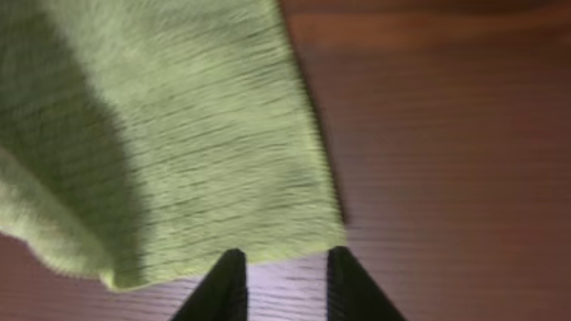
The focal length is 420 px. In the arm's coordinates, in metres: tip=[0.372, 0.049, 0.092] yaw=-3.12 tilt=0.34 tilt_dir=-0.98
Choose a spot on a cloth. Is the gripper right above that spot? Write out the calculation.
Cloth: pixel (97, 117)
Going straight down, the gripper lands at: (324, 171)
Offset right in the picture ≈ -0.119 m
Offset up in the picture ≈ 0.023 m
Picture right, in the arm's axes = (cos(yaw), sin(yaw)) = (cos(-3.12), sin(-3.12)) = (-1.000, -0.022)
Picture up, in the arm's axes = (-sin(yaw), cos(yaw)) = (0.022, -1.000)
Move = offset right × picture right + offset up × picture up = -0.119 × (-1.000, -0.022) + 0.023 × (0.022, -1.000) = (0.120, -0.020) m
Target = tip + move = (0.372, 0.049) + (0.120, -0.020) = (0.492, 0.029) m
Distance to move = √(0.120² + (-0.020)²) = 0.122 m
Lined up (within 0.02 m)? 0.122 ≥ 0.02, so no
